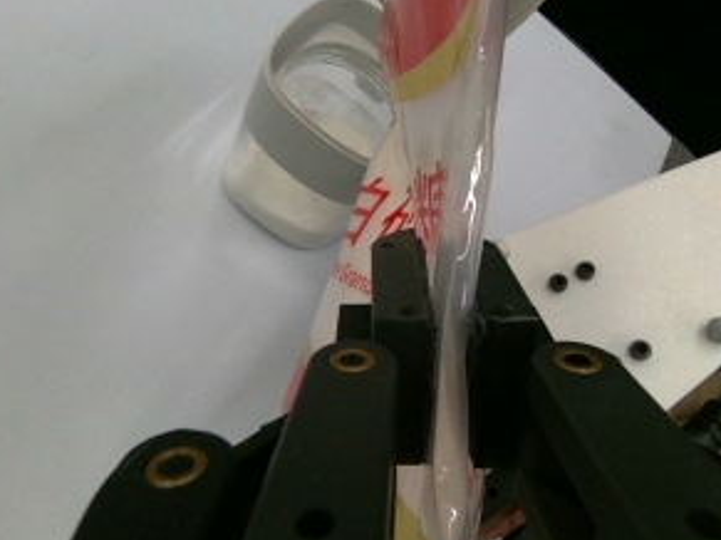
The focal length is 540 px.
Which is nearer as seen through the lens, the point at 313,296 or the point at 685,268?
the point at 685,268

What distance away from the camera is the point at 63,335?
245 millimetres

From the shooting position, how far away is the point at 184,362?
260 millimetres

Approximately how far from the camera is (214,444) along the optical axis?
0.208 feet

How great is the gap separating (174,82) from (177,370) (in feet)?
0.522

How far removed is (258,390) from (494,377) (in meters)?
0.207

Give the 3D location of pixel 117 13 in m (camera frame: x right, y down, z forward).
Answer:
(-0.135, -0.143, 0.302)

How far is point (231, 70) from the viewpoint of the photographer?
12.52 inches

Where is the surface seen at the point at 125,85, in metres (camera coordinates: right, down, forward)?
(-0.126, -0.099, 0.291)

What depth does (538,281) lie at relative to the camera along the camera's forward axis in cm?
12.6

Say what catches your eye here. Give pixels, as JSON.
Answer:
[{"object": "grey band", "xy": [315, 152]}]

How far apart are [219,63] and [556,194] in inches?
9.69

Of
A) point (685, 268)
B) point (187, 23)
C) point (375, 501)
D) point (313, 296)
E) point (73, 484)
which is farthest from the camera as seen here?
point (187, 23)

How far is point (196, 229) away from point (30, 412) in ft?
0.364

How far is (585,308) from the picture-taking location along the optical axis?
0.395 ft

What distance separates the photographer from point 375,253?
0.340 feet

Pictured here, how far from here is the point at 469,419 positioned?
8.1 centimetres

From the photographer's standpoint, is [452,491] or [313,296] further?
[313,296]
